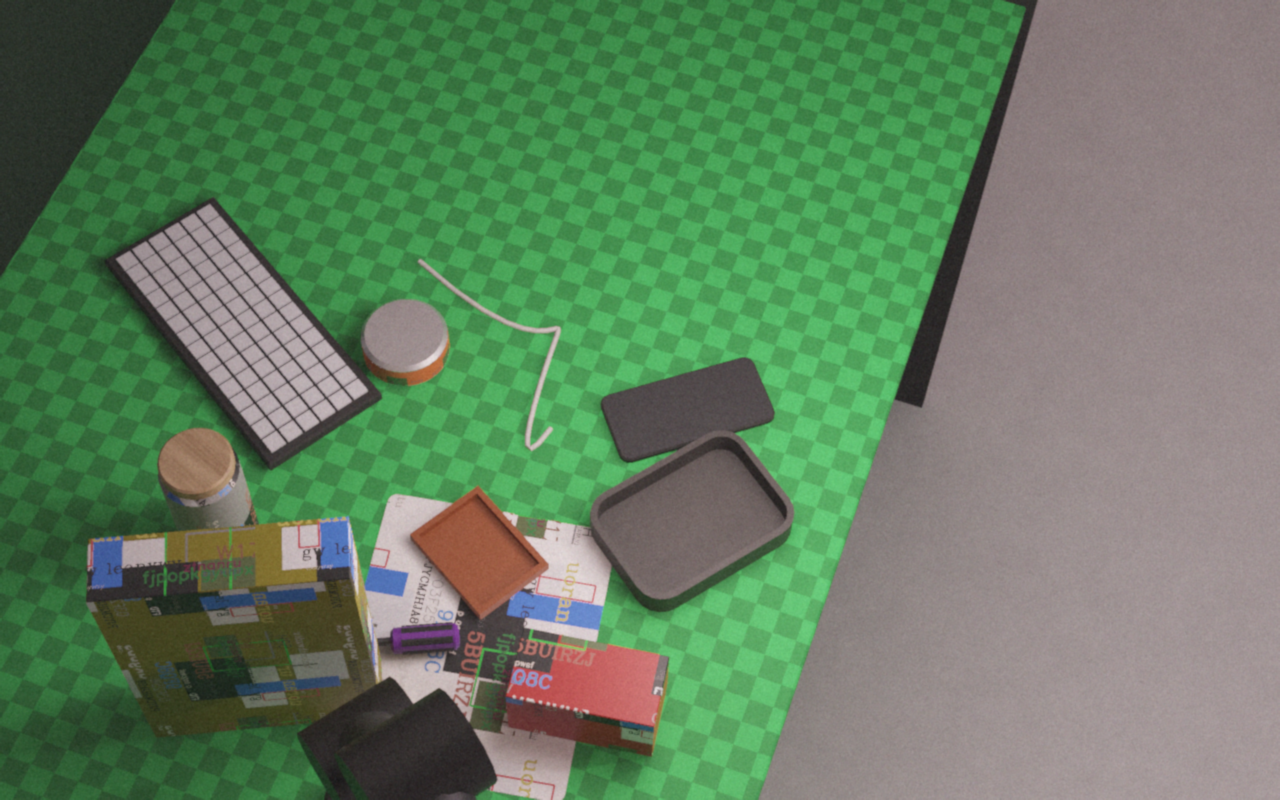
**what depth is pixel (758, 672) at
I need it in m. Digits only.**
1.80

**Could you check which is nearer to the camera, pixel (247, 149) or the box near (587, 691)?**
box near (587, 691)

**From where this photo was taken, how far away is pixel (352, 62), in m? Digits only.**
2.15

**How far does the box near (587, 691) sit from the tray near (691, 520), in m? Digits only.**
0.23

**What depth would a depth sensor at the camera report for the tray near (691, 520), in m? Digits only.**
1.87

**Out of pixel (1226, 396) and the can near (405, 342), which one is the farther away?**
pixel (1226, 396)

